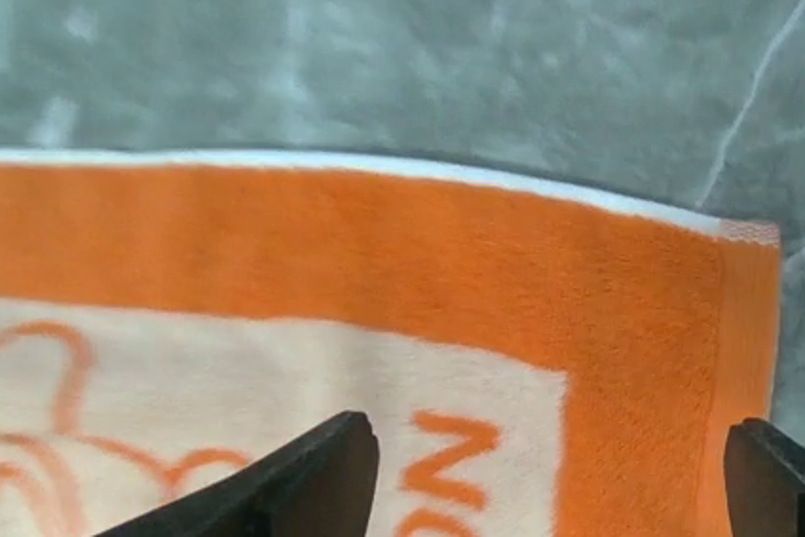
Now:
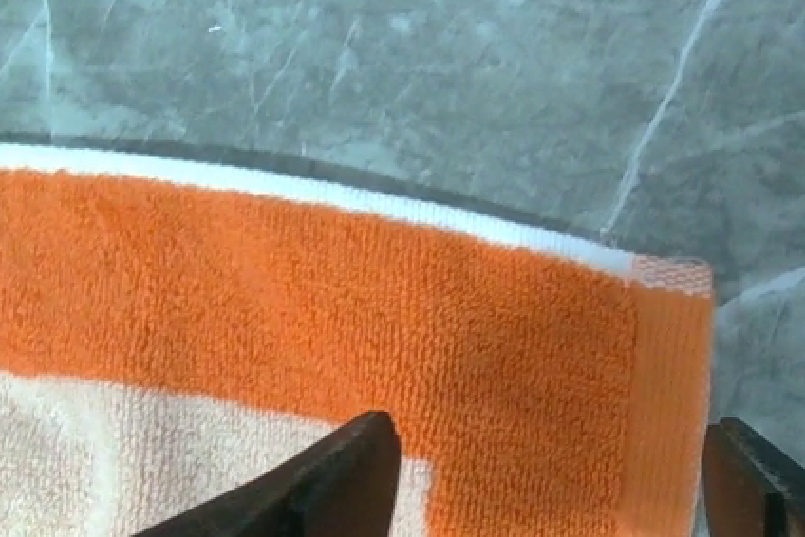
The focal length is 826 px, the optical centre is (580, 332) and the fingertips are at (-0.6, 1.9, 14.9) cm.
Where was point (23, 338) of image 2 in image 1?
[260, 291]
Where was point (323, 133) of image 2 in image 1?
[491, 138]
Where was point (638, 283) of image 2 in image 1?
[724, 239]
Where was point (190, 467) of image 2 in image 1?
[380, 387]
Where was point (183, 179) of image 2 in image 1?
[388, 170]
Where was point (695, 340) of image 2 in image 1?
[768, 281]
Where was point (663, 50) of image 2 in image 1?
[742, 73]
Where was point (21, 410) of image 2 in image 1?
[255, 345]
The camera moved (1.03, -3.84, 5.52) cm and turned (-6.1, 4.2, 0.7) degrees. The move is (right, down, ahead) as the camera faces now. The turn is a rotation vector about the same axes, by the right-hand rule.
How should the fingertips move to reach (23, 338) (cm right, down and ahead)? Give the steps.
Same point in image 1: (260, 291)
Lens distortion: small
Corrected for the turn = (260, 291) rotated by (6.1, -4.2, -0.7) degrees = (183, 204)
Disparity in x = 183 − 23 = 160 px
Pixels from centre = 183 − 580 = -397 px
Depth = (focal length × move right − pixels from centre × move ahead) / disparity = (826 × 1.03 − (-397) × 5.52) / 160 = (850.78 − (-2191.44)) / 160 = 3042.22 / 160 = 19.0 cm
Right of the camera ≈ -13.0 cm
Down from the camera ≈ 0.2 cm
Offset = (right, down, depth) − fingertips = (-13.0, 0.2, 19.0) − (-0.6, 1.9, 14.9) = (-12.4, -1.7, 4.1) cm
Would closing now pinch that exact spot? no
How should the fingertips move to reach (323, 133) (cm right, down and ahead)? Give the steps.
Same point in image 1: (491, 138)
Lens distortion: small
Corrected for the turn = (491, 138) rotated by (6.1, -4.2, -0.7) degrees = (422, 41)
Disparity in x = 422 − 323 = 99 px
Pixels from centre = 422 − 580 = -158 px
Depth = (focal length × move right − pixels from centre × move ahead) / disparity = (826 × 1.03 − (-158) × 5.52) / 99 = (850.78 − (-872.16)) / 99 = 1722.94 / 99 = 17.4 cm
Right of the camera = (x − centre x) × depth / focal length = (323 − 580) × 17.4 / 826 = -5.4 cm
Down from the camera = (y − centre y) × depth / focal length = (133 − 332) × 17.4 / 826 = -4.2 cm
Offset = (right, down, depth) − fingertips = (-5.4, -4.2, 17.4) − (-0.6, 1.9, 14.9) = (-4.8, -6.1, 2.5) cm
Would closing now pinch that exact spot? no
